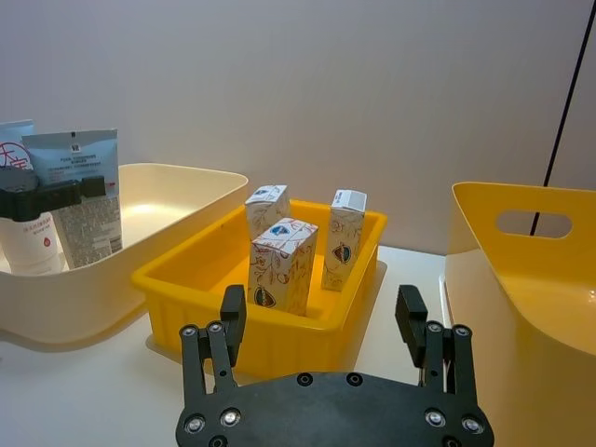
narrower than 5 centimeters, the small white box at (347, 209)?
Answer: yes
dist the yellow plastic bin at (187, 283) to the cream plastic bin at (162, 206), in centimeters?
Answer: ~31.2 centimeters
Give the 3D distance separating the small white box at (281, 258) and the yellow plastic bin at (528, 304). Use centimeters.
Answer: ~29.9 centimeters
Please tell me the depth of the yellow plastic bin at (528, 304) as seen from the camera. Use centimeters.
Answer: ~40.2 centimeters
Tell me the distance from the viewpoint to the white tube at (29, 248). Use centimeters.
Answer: ~39.6 centimeters
